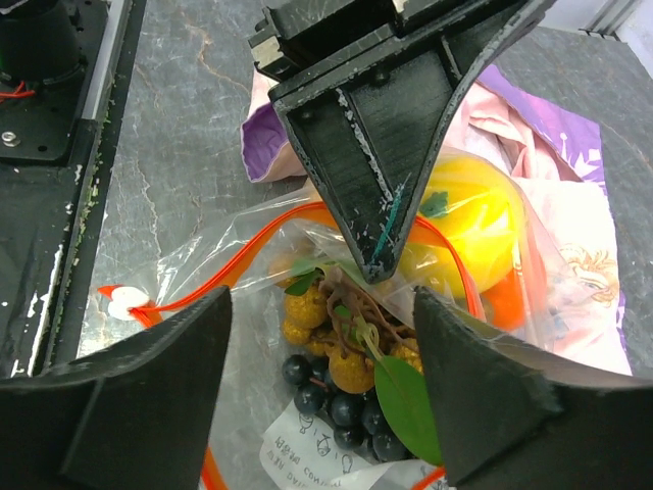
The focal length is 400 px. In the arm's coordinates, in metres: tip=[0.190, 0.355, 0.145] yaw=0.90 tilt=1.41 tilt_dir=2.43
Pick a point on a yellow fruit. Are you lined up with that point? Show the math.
Yellow fruit: at (307, 308)
Spot straight below the gripper: (270, 369)
Error right in the picture ≈ 0.010 m
Error up in the picture ≈ 0.021 m
Picture right, in the arm's axes = (cos(yaw), sin(yaw)) = (cos(0.90), sin(0.90)) = (0.622, 0.783)
Picture up, in the arm's axes = (-sin(yaw), cos(yaw)) = (-0.783, 0.622)
Move = error right × picture right + error up × picture up = 0.010 × (0.622, 0.783) + 0.021 × (-0.783, 0.622) = (-0.010, 0.021) m
New position = tip + move = (0.190, 0.355) + (-0.010, 0.021) = (0.180, 0.376) m
Length of the move = √((-0.010)² + 0.021²) = 0.023 m
Lined up (within 0.02 m)? 0.023 ≥ 0.02, so no
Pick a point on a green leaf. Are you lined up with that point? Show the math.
Green leaf: at (400, 383)
Spot straight below the gripper: (270, 369)
Error right in the picture ≈ 0.037 m
Error up in the picture ≈ -0.028 m
Picture right, in the arm's axes = (cos(yaw), sin(yaw)) = (cos(0.90), sin(0.90)) = (0.622, 0.783)
Picture up, in the arm's axes = (-sin(yaw), cos(yaw)) = (-0.783, 0.622)
Move = error right × picture right + error up × picture up = 0.037 × (0.622, 0.783) + (-0.028) × (-0.783, 0.622) = (0.045, 0.012) m
New position = tip + move = (0.190, 0.355) + (0.045, 0.012) = (0.235, 0.367) m
Length of the move = √(0.045² + 0.012²) = 0.047 m
Lined up (within 0.02 m)? 0.047 ≥ 0.02, so no
